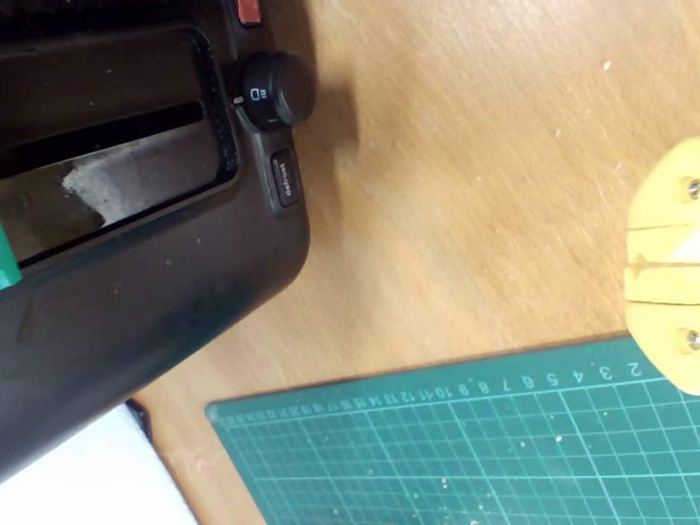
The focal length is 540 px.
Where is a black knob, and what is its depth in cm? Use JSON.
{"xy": [279, 90], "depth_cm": 24.9}
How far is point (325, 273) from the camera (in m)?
0.377
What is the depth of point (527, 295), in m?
0.295
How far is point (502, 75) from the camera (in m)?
0.256
